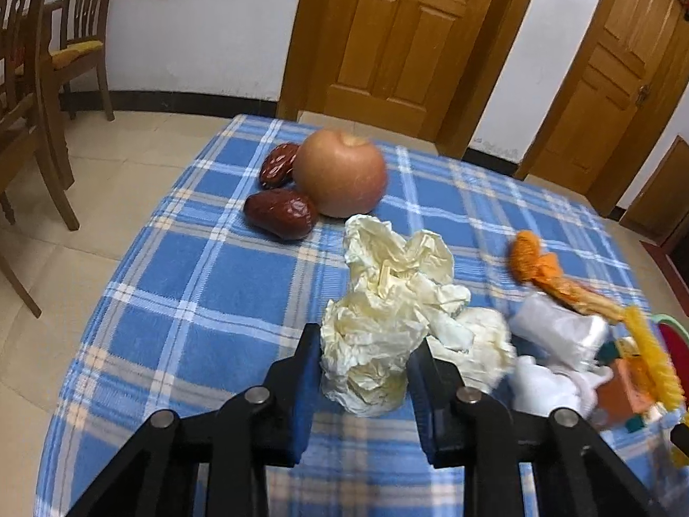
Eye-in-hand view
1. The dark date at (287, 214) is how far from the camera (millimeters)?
The depth is 213 mm.
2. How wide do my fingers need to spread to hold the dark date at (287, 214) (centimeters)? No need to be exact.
About 3 cm, judging by the image.
